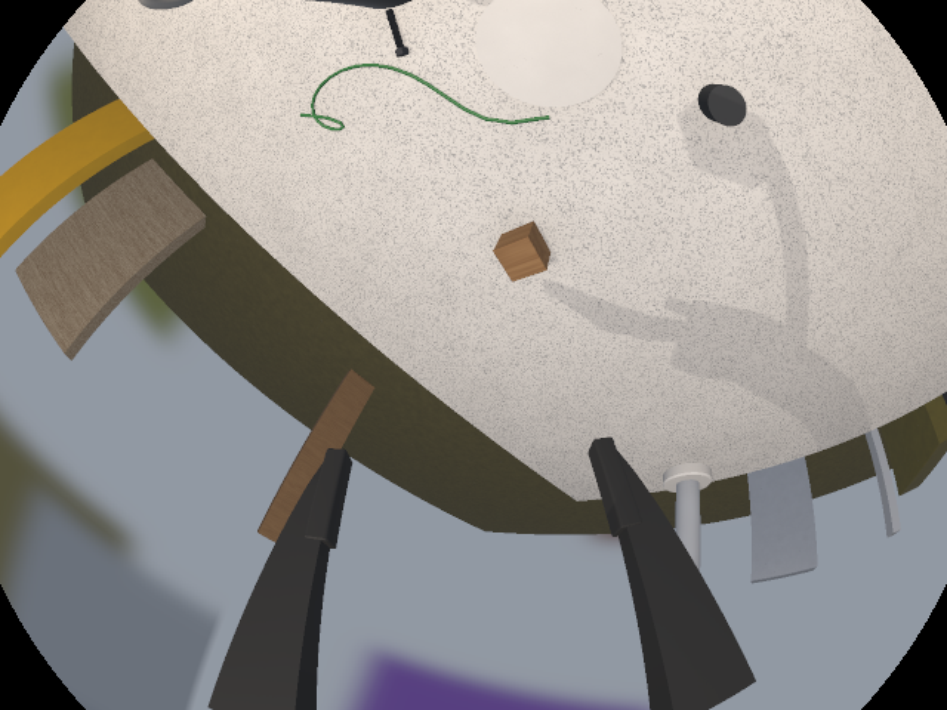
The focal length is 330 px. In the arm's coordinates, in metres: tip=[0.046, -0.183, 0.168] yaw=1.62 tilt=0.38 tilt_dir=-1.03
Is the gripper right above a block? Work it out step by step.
Block: at (523, 252)
Going straight down, the gripper lands at: (544, 218)
Offset right in the image ≈ -0.012 m
Offset up in the image ≈ -0.016 m
Image right, in the arm's axes = (cos(yaw), sin(yaw)) = (cos(1.62), sin(1.62)) = (-0.049, 0.999)
Image up, in the arm's axes = (-sin(yaw), cos(yaw)) = (-0.999, -0.049)
Move = offset right × image right + offset up × image up = -0.012 × (-0.049, 0.999) + (-0.016) × (-0.999, -0.049) = (0.017, -0.011) m
New position = tip + move = (0.046, -0.183) + (0.017, -0.011) = (0.063, -0.194) m
Length of the move = √(0.017² + (-0.011)²) = 0.02025 m
Lined up (within 0.02 m)? 0.02025 ≥ 0.02, so no
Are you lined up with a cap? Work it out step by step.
Cap: at (722, 104)
Going straight down, the gripper lands at: (544, 218)
Offset right in the image ≈ 0.105 m
Offset up in the image ≈ 0.123 m
Image right, in the arm's axes = (cos(yaw), sin(yaw)) = (cos(1.62), sin(1.62)) = (-0.049, 0.999)
Image up, in the arm's axes = (-sin(yaw), cos(yaw)) = (-0.999, -0.049)
Move = offset right × image right + offset up × image up = 0.105 × (-0.049, 0.999) + 0.123 × (-0.999, -0.049) = (-0.128, 0.099) m
New position = tip + move = (0.046, -0.183) + (-0.128, 0.099) = (-0.082, -0.084) m
Length of the move = √((-0.128)² + 0.099²) = 0.162 m
Lined up (within 0.02 m)? 0.162 ≥ 0.02, so no
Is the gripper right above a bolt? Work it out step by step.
Bolt: at (397, 34)
Going straight down, the gripper lands at: (544, 218)
Offset right in the image ≈ -0.112 m
Offset up in the image ≈ 0.149 m
Image right, in the arm's axes = (cos(yaw), sin(yaw)) = (cos(1.62), sin(1.62)) = (-0.049, 0.999)
Image up, in the arm's axes = (-sin(yaw), cos(yaw)) = (-0.999, -0.049)
Move = offset right × image right + offset up × image up = -0.112 × (-0.049, 0.999) + 0.149 × (-0.999, -0.049) = (-0.143, -0.119) m
New position = tip + move = (0.046, -0.183) + (-0.143, -0.119) = (-0.097, -0.302) m
Length of the move = √((-0.143)² + (-0.119)²) = 0.186 m
Lined up (within 0.02 m)? 0.186 ≥ 0.02, so no
